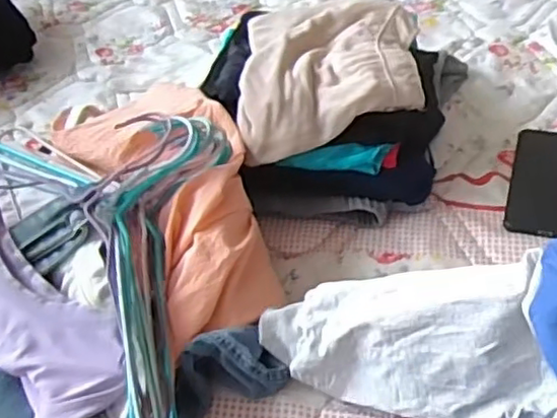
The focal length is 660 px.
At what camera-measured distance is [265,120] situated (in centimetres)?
61.3

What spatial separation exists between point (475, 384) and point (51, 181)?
378 mm

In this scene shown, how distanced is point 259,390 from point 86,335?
13.6 cm

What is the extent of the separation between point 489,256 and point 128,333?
335 millimetres

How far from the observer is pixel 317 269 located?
614mm

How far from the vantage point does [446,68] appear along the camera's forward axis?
2.692 feet

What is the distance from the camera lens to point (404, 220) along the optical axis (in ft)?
2.123

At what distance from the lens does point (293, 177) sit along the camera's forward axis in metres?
0.640

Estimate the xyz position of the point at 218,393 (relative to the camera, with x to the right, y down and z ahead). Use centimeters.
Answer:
(-4.7, 14.7, 50.9)

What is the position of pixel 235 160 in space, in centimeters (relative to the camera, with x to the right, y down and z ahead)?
(-3.8, -4.1, 60.6)

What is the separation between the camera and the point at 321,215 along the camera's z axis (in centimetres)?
65.8

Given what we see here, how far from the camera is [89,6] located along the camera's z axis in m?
1.028

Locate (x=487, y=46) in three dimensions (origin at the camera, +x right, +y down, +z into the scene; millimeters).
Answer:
(273, -208, 878)

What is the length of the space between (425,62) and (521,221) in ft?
0.676

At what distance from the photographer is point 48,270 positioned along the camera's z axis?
520mm

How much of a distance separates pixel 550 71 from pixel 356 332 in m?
0.522

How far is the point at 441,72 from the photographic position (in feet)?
2.674
